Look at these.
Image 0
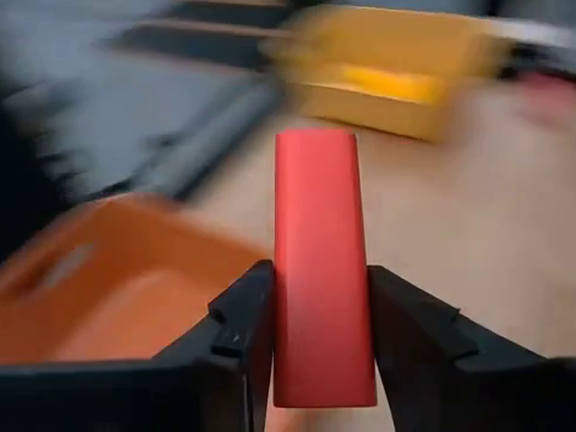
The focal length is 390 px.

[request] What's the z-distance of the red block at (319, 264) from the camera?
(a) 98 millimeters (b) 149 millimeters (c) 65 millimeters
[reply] (a)
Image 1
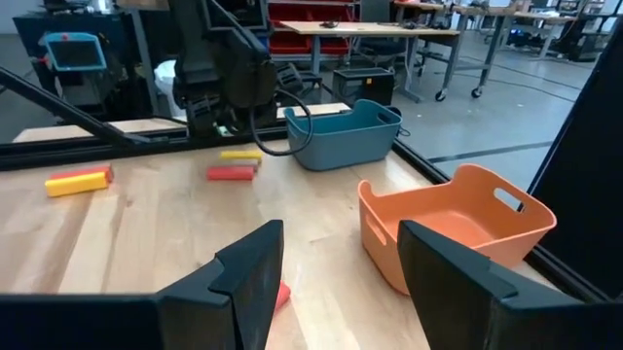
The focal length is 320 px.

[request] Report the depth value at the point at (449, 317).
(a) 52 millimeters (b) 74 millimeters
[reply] (b)
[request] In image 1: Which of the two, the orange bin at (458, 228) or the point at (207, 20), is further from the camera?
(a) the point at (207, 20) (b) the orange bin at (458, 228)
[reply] (b)
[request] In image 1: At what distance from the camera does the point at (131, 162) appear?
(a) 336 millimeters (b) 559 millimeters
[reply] (b)
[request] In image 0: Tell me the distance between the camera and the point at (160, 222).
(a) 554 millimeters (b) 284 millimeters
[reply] (b)
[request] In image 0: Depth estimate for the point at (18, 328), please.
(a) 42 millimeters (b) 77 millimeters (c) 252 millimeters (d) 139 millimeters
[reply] (c)
